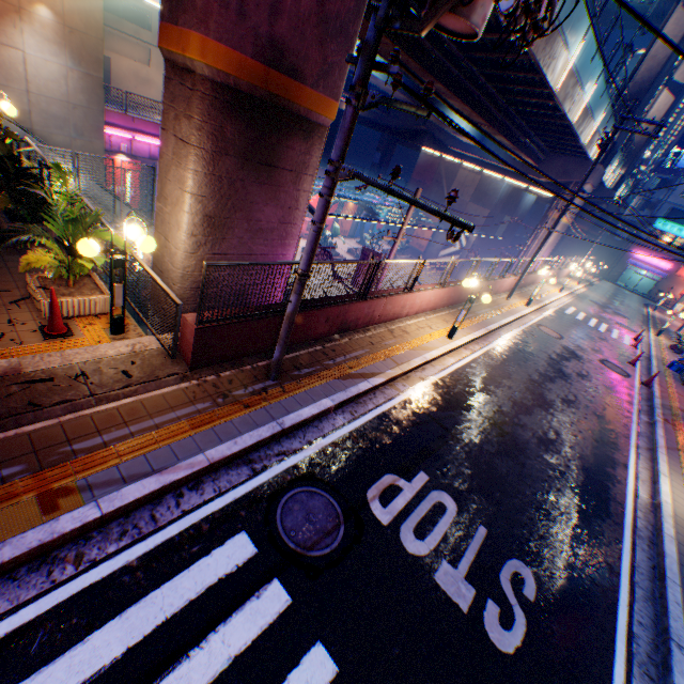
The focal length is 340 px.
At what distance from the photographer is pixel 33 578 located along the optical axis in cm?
355

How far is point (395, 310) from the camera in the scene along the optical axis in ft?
37.3

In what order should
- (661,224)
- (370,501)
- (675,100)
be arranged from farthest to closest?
(661,224), (675,100), (370,501)

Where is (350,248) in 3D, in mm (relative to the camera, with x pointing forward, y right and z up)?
(38531, 903, 10536)

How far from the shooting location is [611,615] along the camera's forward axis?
545 cm

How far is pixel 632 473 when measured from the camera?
9117mm

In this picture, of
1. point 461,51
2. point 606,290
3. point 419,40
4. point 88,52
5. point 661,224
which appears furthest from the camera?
point 661,224

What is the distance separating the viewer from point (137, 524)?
427cm

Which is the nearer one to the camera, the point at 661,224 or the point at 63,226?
the point at 63,226

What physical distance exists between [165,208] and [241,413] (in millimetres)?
4430

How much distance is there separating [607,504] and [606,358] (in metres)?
12.5

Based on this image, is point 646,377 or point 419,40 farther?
point 646,377

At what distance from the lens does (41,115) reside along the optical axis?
16.4 meters

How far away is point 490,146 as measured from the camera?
3083cm

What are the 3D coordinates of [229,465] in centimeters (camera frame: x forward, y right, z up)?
(536, -177, -194)

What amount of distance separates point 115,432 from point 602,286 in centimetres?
5372

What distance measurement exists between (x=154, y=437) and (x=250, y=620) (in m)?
2.76

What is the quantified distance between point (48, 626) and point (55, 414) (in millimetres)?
2654

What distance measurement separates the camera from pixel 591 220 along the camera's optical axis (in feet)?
127

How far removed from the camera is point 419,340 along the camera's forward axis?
36.5 ft

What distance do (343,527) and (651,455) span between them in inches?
418

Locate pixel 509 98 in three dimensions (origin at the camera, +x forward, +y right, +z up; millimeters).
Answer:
(18438, 9017, 13108)
